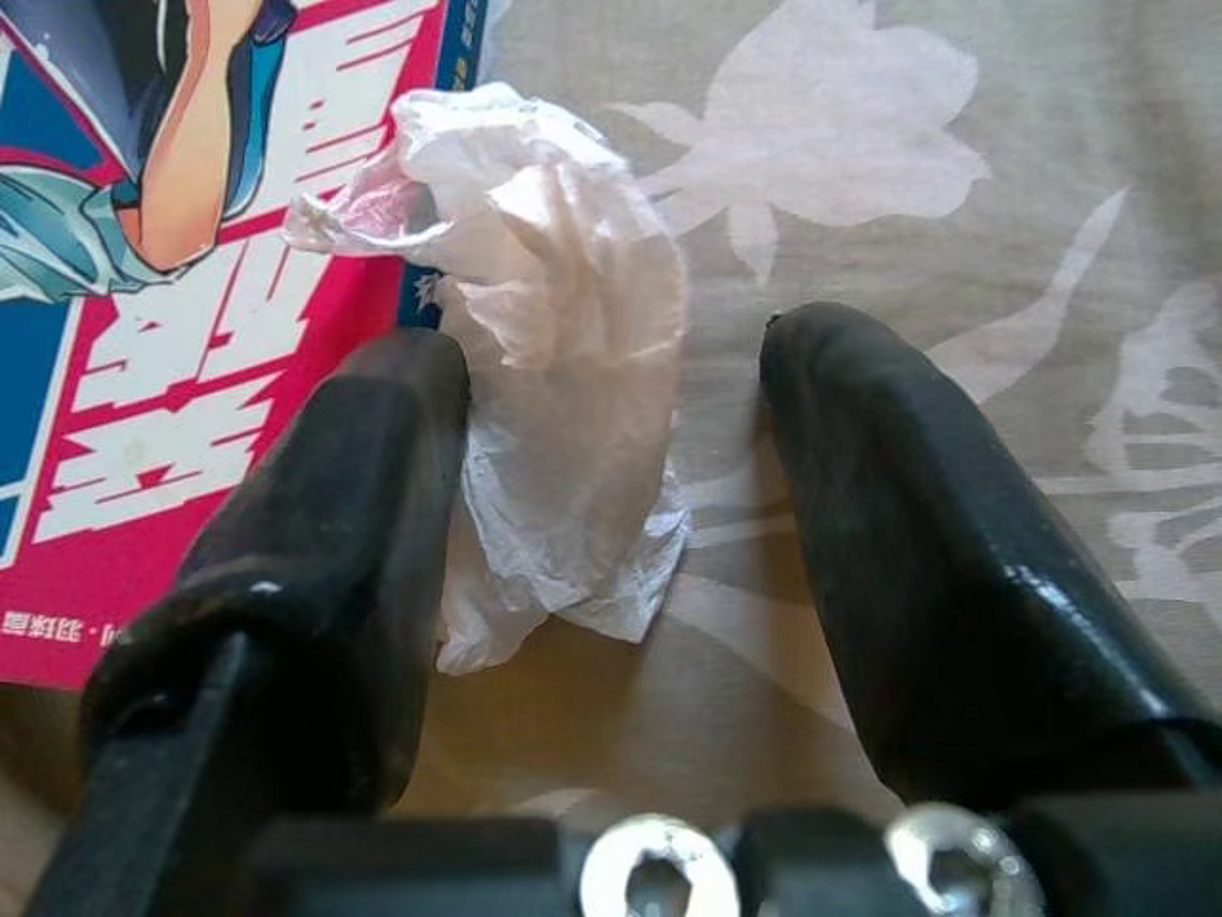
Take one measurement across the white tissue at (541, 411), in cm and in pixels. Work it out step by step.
Actual size ≈ 8.0 cm
Edges: (428, 90), (621, 636)
Size in the image = sqrt((621 - 428)^2 + (636 - 90)^2) = 579 px
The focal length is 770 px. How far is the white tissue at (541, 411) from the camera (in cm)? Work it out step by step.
Depth = focal length * actual size / size in the image = 770 * 8.0 / 579 = 10.6 cm
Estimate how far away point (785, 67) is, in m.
0.113
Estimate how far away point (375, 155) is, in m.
0.110
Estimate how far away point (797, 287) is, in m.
0.107
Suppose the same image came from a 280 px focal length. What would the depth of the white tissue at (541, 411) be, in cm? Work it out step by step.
Depth = focal length * actual size / size in the image = 280 * 8.0 / 579 = 3.9 cm
